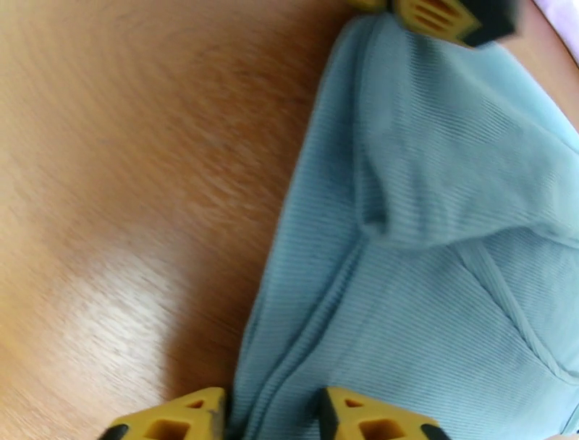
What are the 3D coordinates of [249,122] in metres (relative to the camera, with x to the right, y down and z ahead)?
(-0.009, -0.033, 0.082)

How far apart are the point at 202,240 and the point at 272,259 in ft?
0.067

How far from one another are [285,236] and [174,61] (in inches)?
2.51

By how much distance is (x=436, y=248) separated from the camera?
0.299 ft

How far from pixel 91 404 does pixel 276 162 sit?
11.0cm

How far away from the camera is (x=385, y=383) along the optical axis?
92 mm

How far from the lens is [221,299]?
0.087m

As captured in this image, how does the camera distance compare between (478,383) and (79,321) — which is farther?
(478,383)

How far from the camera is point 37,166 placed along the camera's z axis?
73 millimetres

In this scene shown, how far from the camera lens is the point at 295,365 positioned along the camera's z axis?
3.43 inches

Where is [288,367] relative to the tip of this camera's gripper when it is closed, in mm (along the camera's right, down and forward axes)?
(0, -11, -4)

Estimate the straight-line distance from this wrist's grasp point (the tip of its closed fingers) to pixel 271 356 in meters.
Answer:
0.016

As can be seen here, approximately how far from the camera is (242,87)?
80 millimetres

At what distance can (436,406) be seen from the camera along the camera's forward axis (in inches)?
3.84

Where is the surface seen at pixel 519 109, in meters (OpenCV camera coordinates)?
(0.105, -0.058, 0.091)

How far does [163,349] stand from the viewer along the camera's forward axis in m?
0.086

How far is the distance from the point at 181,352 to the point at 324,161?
7.2 centimetres

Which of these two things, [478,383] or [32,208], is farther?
[478,383]

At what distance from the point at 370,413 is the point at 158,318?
6.7 centimetres

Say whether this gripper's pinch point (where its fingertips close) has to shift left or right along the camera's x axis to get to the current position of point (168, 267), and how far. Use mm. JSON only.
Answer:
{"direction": "left", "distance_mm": 35}

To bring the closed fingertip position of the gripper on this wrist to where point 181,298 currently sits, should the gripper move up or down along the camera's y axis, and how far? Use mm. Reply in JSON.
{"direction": "up", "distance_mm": 32}

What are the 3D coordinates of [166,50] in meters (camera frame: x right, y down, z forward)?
(-0.036, -0.059, 0.075)

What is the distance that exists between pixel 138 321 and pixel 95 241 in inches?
1.10

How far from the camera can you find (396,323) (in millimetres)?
90
